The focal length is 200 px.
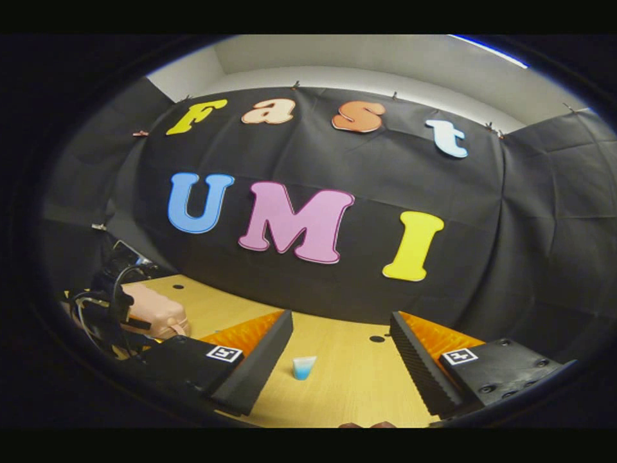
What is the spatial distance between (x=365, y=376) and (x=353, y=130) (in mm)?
923

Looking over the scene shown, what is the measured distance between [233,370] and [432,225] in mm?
713

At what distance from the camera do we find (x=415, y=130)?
1.904 ft

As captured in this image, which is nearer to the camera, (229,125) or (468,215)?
(468,215)

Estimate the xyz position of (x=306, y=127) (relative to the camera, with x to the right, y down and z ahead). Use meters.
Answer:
(-0.030, -0.461, 0.645)

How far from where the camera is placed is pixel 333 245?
652 millimetres

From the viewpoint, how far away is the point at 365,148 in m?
0.619

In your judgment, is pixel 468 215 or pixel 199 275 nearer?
pixel 468 215

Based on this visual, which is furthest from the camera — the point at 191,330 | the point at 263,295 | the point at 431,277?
the point at 263,295

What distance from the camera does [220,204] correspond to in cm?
72.0

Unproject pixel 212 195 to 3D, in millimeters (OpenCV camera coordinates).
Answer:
(-405, -176, 714)

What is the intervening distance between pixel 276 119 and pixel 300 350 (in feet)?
3.232

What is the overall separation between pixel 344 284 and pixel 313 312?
0.601 feet

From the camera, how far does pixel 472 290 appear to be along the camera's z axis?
552mm

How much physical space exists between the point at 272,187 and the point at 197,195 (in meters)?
0.365

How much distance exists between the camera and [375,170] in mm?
616

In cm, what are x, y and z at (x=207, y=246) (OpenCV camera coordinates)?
(-44.0, 6.2, 74.8)

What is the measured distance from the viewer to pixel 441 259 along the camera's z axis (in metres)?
0.583

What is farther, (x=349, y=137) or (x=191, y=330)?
(x=349, y=137)

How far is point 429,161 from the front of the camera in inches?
22.70

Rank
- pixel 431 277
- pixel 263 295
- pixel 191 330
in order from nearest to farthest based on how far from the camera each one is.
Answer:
1. pixel 191 330
2. pixel 431 277
3. pixel 263 295

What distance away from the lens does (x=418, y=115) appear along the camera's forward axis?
22.57 inches

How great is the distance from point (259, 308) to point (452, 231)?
0.816 m
